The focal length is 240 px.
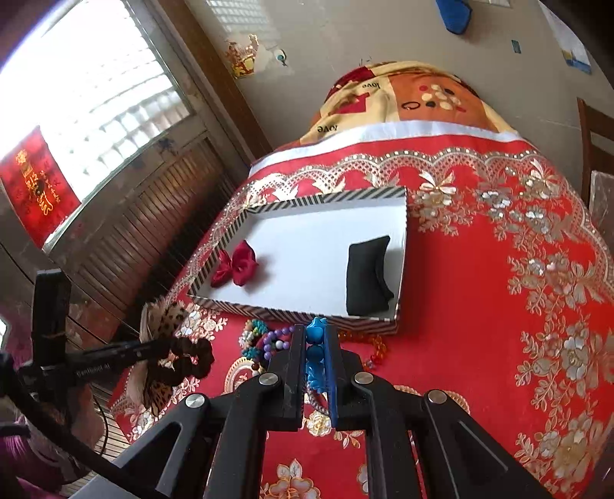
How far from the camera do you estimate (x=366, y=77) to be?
534 mm

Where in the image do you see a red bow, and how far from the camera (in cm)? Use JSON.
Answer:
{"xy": [236, 267], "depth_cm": 38.4}

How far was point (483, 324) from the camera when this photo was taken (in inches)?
7.53

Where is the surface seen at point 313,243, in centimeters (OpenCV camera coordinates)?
(0.8, -4.6, 37.2)

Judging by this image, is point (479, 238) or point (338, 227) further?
point (338, 227)

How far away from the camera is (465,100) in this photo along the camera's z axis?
0.383 meters

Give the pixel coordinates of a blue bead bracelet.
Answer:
[315,355]

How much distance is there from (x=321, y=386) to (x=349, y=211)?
0.321 m

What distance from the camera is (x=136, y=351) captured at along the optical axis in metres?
0.177

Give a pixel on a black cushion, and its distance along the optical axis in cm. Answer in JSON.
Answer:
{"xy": [367, 276], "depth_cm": 25.0}

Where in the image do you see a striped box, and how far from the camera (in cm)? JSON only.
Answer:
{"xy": [403, 269], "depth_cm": 23.9}

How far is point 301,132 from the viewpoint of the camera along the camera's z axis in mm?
812

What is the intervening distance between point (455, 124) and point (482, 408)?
507 mm

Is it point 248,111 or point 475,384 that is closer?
point 475,384

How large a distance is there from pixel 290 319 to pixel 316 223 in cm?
19.5

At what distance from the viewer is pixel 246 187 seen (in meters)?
0.607

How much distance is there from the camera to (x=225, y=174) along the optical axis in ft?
2.518

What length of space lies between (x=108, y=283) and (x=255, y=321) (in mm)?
460

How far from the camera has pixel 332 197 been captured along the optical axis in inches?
15.39

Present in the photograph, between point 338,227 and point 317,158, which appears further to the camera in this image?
point 317,158

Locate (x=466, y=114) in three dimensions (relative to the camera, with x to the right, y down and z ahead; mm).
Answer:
(362, -363, 360)
